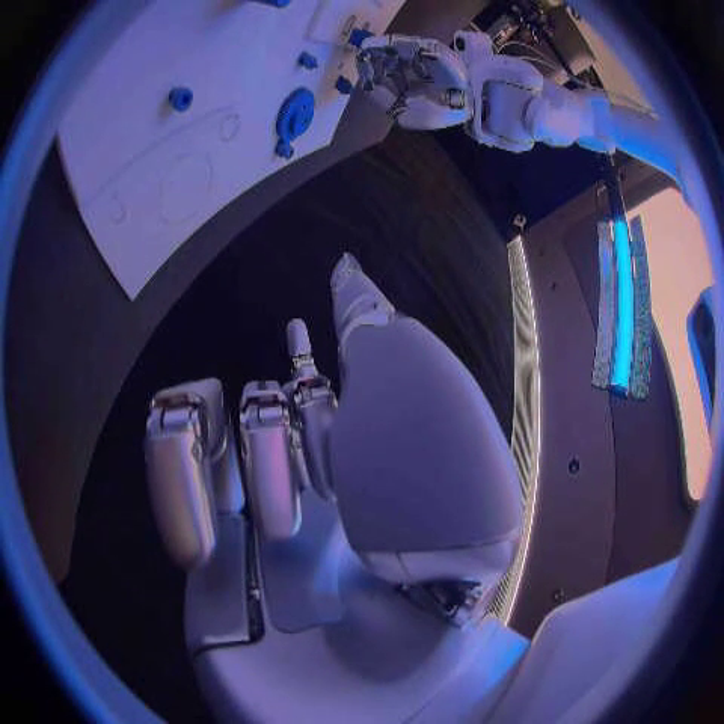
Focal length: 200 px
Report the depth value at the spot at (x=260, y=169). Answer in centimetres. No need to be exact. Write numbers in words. twenty-one centimetres
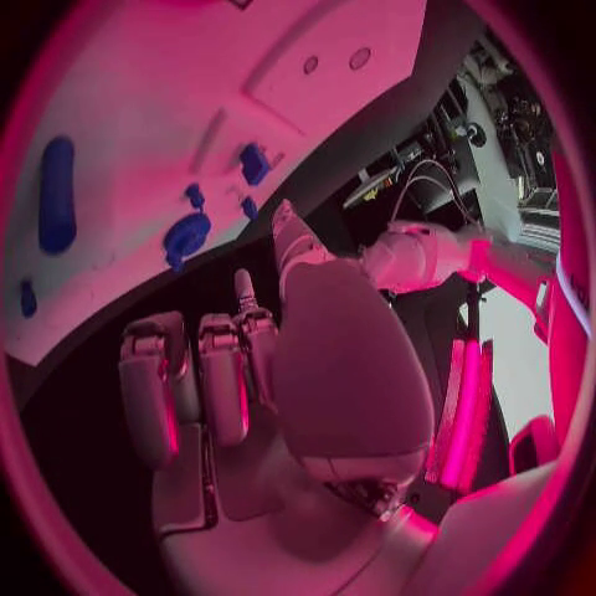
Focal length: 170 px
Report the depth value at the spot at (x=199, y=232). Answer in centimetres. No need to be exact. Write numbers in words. seventeen centimetres
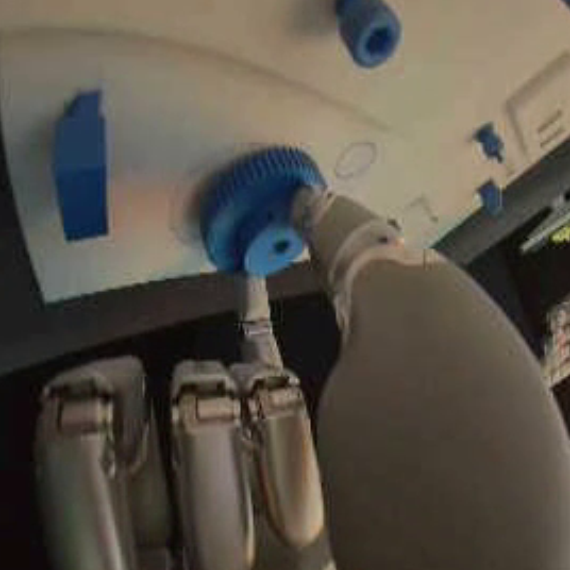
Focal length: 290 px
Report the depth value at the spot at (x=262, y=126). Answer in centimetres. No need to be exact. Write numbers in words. ten centimetres
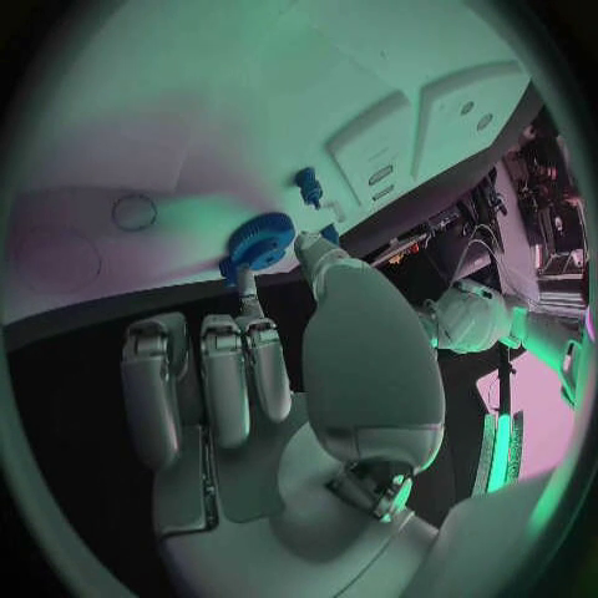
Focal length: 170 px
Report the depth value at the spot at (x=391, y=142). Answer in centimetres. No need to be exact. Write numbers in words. eight centimetres
